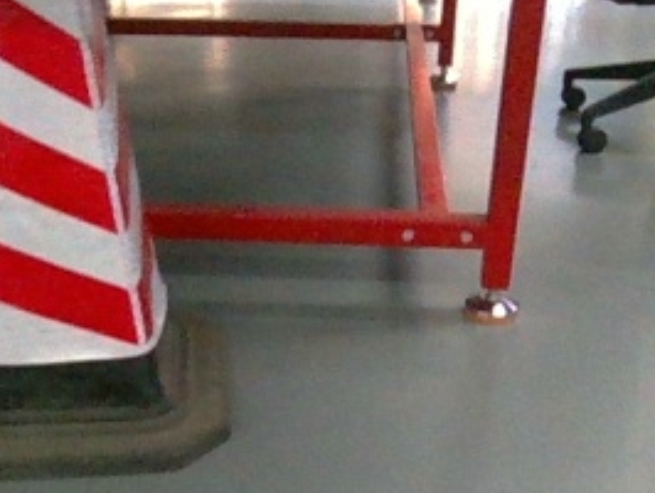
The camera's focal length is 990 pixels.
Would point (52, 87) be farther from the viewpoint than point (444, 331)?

no

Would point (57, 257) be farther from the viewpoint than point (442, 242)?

no

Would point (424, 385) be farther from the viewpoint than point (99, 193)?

yes

